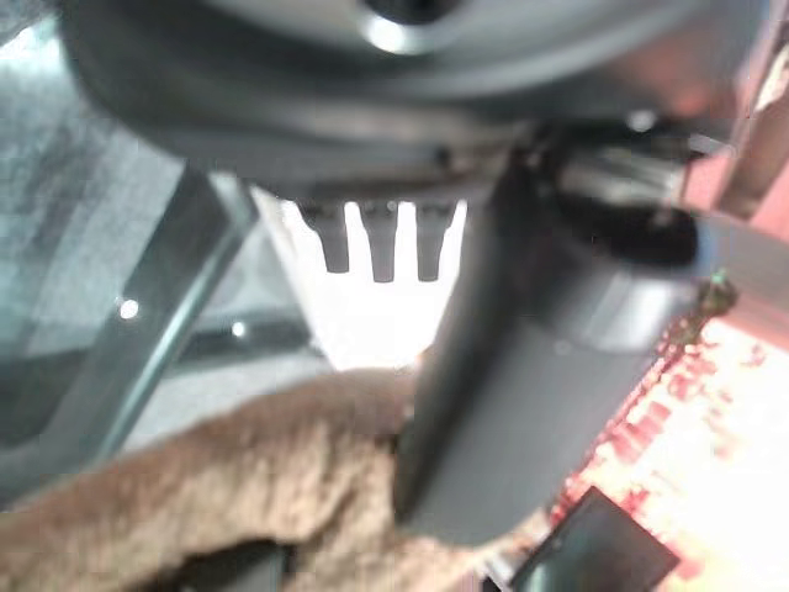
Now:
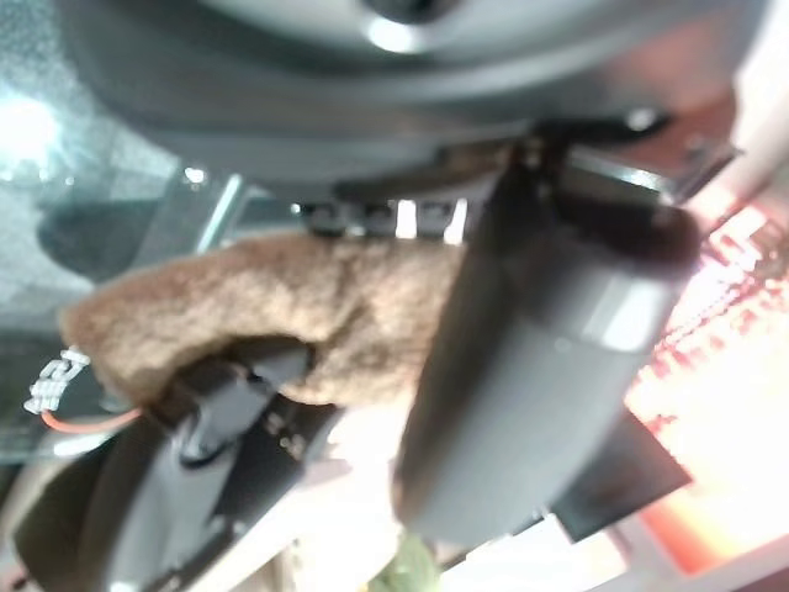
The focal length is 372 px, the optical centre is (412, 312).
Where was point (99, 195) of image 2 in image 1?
[17, 361]
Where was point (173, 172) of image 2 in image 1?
[106, 326]
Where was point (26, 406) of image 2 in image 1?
out of view
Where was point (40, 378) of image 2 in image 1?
out of view
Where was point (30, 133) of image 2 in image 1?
out of view
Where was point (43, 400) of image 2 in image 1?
out of view
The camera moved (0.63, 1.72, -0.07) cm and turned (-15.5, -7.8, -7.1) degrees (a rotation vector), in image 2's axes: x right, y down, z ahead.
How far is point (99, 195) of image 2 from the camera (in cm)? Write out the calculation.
Match in image 1: (17, 361)
Lens distortion: small
Without the rotation = (17, 361) rotated by (15.5, 7.8, 7.1) degrees = (109, 219)
Disparity in y = 219 − 195 = 24 px
Pixels from centre = 219 − 312 = -93 px
Depth = (focal length × move down − pixels from centre × move ahead) / disparity = (372 × 1.72 − (-93) × (-0.07)) / 24 = (639.84 − 6.51) / 24 = 633.33 / 24 = 26.4 cm
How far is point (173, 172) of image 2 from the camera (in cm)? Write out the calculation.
Match in image 1: (106, 326)
Lens distortion: small
Without the rotation = (106, 326) rotated by (15.5, 7.8, 7.1) degrees = (180, 194)
Disparity in y = 194 − 172 = 22 px
Pixels from centre = 194 − 312 = -118 px
Depth = (focal length × move down − pixels from centre × move ahead) / disparity = (372 × 1.72 − (-118) × (-0.07)) / 22 = (639.84 − 8.26) / 22 = 631.58 / 22 = 28.7 cm
